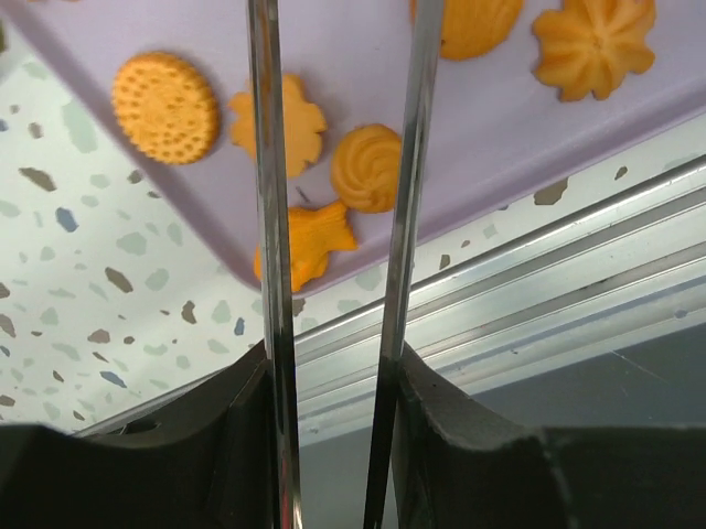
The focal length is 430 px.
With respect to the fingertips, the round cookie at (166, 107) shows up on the left side of the frame.
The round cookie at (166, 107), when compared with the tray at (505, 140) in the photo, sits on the left.
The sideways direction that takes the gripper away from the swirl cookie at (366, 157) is left.
